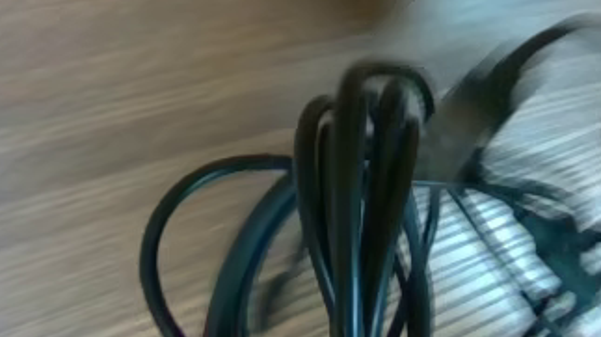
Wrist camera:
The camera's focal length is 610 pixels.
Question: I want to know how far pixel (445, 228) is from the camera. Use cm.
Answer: 23.7

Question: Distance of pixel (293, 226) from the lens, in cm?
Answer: 21.0

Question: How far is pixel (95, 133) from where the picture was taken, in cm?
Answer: 17.7

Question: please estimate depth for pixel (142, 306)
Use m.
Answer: 0.195

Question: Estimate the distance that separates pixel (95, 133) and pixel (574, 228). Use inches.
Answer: 8.2

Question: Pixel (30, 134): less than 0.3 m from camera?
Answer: yes

